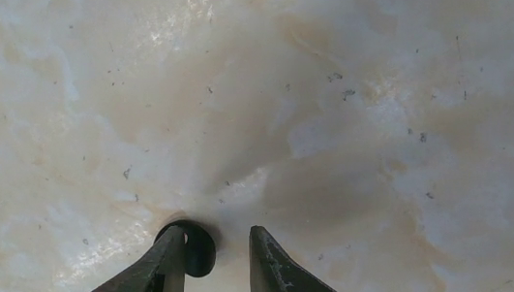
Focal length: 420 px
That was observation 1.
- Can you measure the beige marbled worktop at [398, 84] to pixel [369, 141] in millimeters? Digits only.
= 21
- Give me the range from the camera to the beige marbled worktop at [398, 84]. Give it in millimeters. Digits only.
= 133
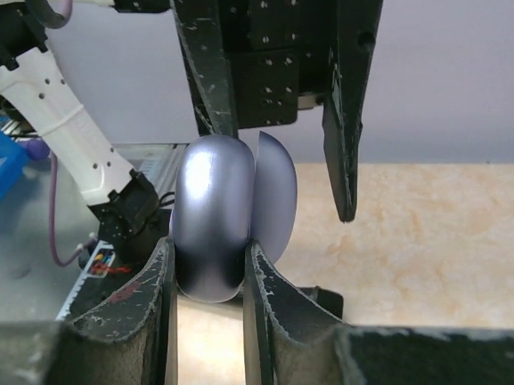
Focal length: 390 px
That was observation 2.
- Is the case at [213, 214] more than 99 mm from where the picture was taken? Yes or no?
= yes
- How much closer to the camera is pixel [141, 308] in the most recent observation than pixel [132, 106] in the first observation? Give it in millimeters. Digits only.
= 68
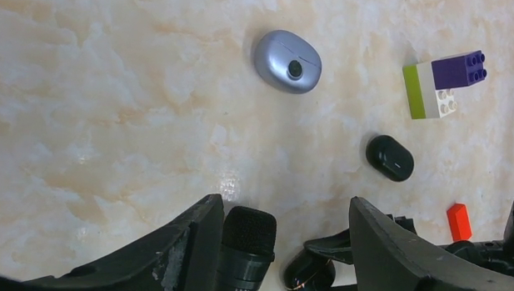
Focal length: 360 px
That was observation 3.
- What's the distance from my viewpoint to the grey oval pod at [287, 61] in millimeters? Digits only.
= 306
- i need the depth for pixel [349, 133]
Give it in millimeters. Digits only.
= 377
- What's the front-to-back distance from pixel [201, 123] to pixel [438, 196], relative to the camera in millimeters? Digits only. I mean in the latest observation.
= 156
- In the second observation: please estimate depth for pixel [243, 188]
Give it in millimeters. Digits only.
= 132
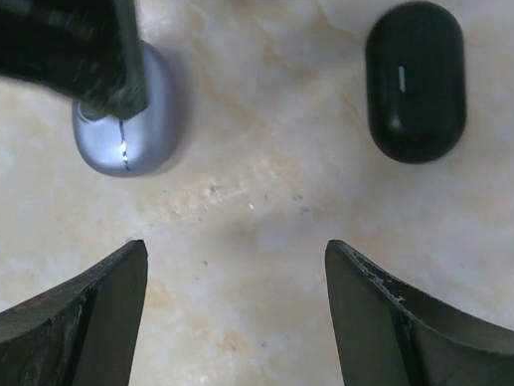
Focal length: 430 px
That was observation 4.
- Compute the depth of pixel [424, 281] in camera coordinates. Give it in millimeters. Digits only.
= 196
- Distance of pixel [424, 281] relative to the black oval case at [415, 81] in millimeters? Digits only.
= 89
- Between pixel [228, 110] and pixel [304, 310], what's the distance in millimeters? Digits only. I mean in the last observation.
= 102
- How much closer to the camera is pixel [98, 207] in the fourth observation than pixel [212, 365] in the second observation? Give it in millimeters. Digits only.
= 242
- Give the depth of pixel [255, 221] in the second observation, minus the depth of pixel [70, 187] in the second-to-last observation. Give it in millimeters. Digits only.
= -108
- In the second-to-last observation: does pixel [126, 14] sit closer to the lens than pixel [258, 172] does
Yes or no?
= yes
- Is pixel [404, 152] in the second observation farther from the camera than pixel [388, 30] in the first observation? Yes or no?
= yes
